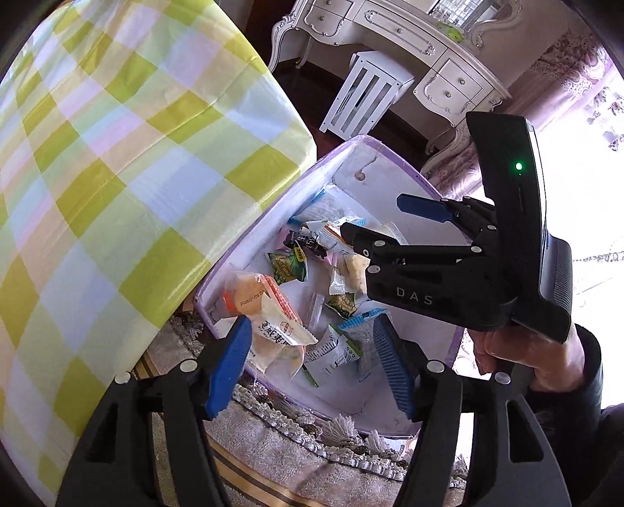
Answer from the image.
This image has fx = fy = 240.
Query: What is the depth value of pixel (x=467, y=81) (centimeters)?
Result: 68.8 cm, roughly.
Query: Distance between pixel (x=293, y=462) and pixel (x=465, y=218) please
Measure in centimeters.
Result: It comes to 20.3 cm.
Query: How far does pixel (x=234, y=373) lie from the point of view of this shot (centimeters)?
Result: Maybe 8.5 cm.
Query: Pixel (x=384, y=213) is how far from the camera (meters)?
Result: Roughly 0.385 m.
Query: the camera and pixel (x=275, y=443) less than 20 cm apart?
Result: yep
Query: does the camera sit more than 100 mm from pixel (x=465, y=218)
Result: yep
